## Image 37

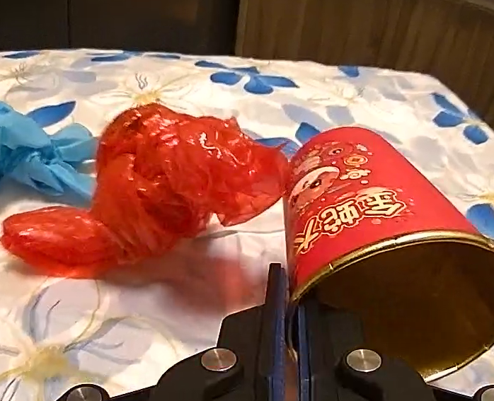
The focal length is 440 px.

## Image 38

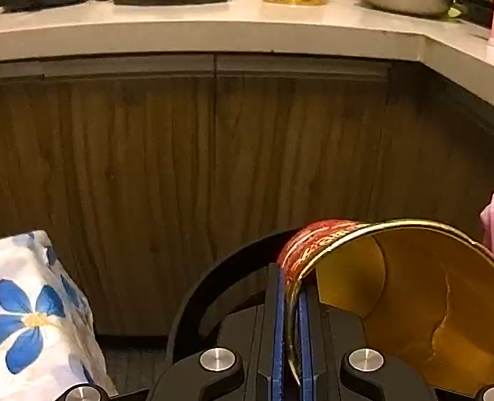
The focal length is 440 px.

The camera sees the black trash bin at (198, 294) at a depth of 237 millimeters.
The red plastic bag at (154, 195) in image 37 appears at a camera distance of 158 millimeters.
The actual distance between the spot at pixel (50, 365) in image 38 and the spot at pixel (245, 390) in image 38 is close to 256 millimeters.
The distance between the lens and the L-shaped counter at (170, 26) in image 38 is 602 millimeters.
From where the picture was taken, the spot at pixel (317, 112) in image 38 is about 704 millimeters away.
